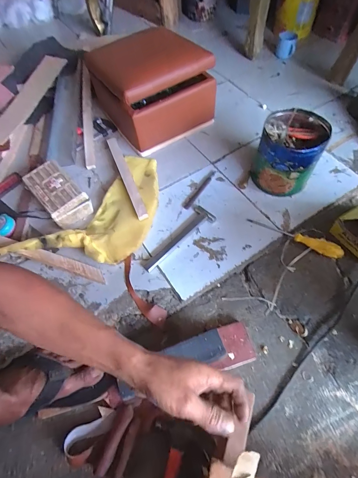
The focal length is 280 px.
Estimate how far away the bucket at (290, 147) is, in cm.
69.3
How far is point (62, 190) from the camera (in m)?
0.660
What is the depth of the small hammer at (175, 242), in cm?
66.3
